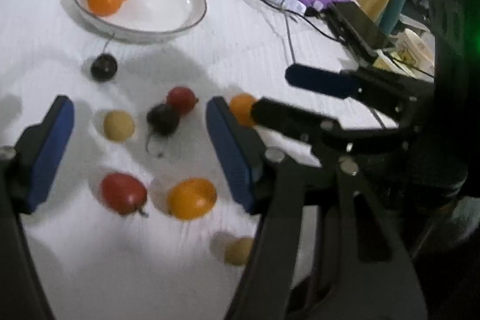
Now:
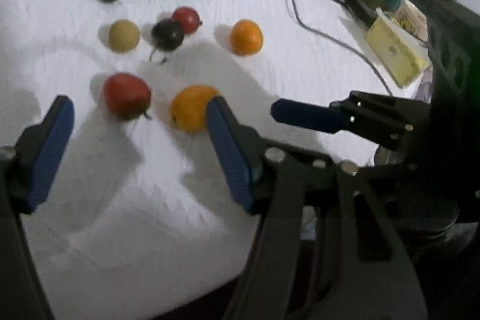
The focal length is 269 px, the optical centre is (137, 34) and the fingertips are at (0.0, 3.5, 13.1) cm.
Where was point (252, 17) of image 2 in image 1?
[250, 80]
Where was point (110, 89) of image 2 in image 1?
[107, 188]
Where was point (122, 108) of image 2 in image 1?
[118, 206]
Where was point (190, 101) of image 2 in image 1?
[185, 194]
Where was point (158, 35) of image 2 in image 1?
[154, 121]
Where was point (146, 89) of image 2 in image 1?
[142, 188]
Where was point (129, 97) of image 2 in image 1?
[126, 197]
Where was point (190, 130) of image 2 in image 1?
[187, 218]
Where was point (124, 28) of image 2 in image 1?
[119, 119]
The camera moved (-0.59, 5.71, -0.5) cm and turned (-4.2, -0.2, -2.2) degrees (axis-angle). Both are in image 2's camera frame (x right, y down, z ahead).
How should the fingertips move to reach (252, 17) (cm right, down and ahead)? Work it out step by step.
In image 1: (250, 80)
Lens distortion: too large to triangulate
Depth by eye ≈ 29.9 cm
Right of the camera ≈ 13.7 cm
Down from the camera ≈ -2.1 cm
Offset = (right, down, depth) - fingertips = (13.7, -2.1, 29.9) - (0.0, 3.5, 13.1) = (13.7, -5.6, 16.8) cm
Would closing now pinch that exact spot? no
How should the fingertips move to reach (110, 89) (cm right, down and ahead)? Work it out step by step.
In image 1: (107, 188)
Lens distortion: too large to triangulate
Depth by eye ≈ 16.8 cm
Right of the camera = (x - centre x) * depth / focal length = (110 - 137) * 16.8 / 269 = -1.7 cm
Down from the camera = (y - centre y) * depth / focal length = (89 - 34) * 16.8 / 269 = 3.4 cm
Offset = (right, down, depth) - fingertips = (-1.7, 3.4, 16.8) - (0.0, 3.5, 13.1) = (-1.7, -0.1, 3.7) cm
Would closing now pinch that exact spot? no
